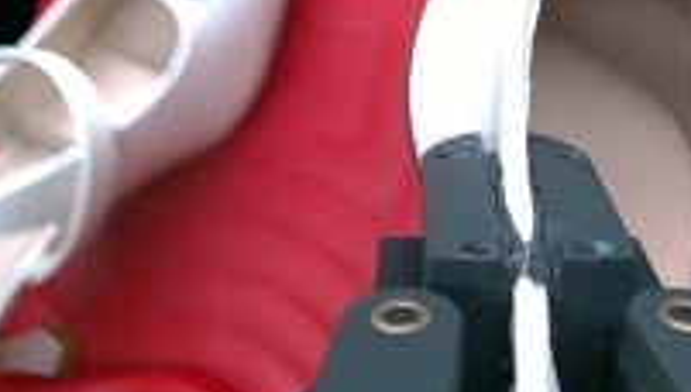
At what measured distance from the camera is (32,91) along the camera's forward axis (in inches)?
10.56

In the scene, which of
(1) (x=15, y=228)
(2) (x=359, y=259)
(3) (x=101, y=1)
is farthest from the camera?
(3) (x=101, y=1)

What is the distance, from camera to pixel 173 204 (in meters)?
0.283

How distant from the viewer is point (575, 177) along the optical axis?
0.322ft

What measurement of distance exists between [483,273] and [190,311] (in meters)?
0.212

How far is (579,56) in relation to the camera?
0.159m

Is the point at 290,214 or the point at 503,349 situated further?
the point at 290,214

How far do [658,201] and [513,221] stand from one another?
8.2cm

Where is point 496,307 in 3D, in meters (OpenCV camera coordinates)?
(0.017, 0.012, 0.080)

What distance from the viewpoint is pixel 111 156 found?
227 millimetres

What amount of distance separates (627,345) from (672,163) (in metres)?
0.100

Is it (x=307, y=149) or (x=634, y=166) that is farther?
(x=307, y=149)

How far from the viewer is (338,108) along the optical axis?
254 millimetres

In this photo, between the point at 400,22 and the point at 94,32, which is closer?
the point at 400,22

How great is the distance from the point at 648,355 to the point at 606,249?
1.6 centimetres

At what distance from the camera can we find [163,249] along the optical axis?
28.5cm

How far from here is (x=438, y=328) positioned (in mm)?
70

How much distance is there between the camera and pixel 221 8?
234 millimetres

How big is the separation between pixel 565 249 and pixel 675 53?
0.097 meters

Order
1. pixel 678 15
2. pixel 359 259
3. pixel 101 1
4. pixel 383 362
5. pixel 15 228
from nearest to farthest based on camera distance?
pixel 383 362 < pixel 678 15 < pixel 15 228 < pixel 359 259 < pixel 101 1

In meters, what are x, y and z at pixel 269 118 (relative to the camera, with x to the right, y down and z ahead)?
(-0.025, -0.027, 0.266)

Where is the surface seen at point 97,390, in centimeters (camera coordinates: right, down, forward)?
(-8.5, 6.7, 27.7)

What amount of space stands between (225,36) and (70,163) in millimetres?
59
